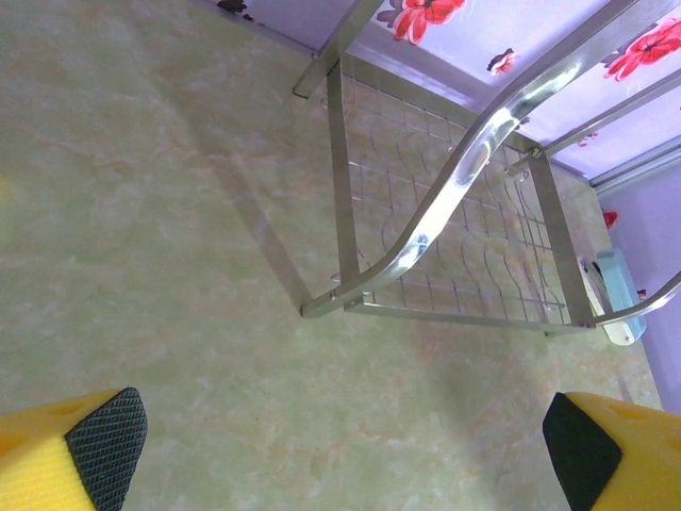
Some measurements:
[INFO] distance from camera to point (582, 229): 755 millimeters
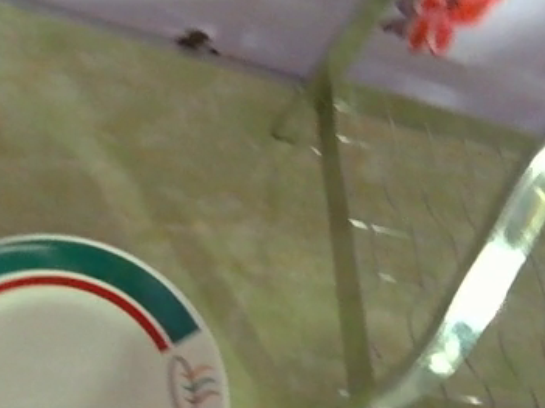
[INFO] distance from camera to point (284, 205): 500 millimeters
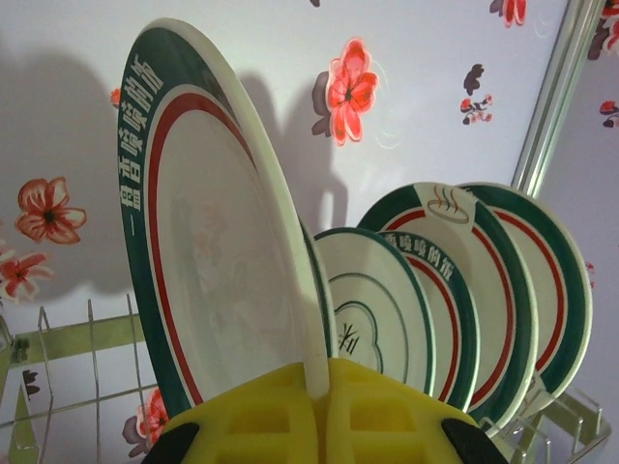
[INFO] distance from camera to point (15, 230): 352 millimeters
